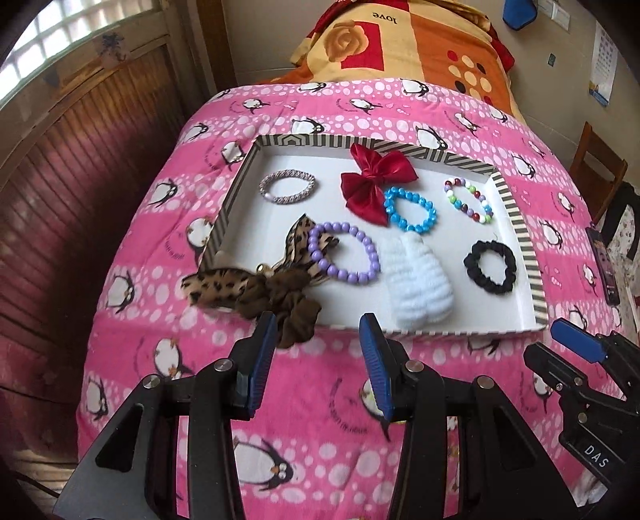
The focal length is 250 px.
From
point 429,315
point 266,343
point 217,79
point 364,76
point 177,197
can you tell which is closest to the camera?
point 266,343

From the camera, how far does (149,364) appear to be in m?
0.182

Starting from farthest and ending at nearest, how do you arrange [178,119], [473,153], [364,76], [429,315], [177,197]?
1. [178,119]
2. [364,76]
3. [473,153]
4. [177,197]
5. [429,315]

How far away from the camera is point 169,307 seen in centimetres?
20.9

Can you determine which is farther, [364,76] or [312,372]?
[364,76]

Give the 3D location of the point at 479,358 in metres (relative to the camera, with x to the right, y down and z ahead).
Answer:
(0.151, 0.089, 0.181)

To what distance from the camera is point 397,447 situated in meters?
0.150

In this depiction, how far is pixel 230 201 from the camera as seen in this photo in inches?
9.29

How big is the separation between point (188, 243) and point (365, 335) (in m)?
0.215

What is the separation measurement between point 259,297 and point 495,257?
254 millimetres

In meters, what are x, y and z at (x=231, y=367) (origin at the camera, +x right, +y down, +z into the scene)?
(-0.029, 0.036, 0.076)

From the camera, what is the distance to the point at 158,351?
0.189 metres

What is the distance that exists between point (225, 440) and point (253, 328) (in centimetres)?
15.9

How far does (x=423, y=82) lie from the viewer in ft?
1.173

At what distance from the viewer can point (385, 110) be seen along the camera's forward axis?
0.342m

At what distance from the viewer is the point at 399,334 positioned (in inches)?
6.66

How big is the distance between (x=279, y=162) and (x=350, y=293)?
0.195 m

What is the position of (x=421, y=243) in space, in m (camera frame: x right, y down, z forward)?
(0.089, -0.016, 0.197)

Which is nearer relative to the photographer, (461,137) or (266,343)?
(266,343)

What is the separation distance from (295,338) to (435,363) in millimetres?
127

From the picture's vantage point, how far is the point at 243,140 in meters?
0.320

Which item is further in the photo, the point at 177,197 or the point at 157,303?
the point at 177,197
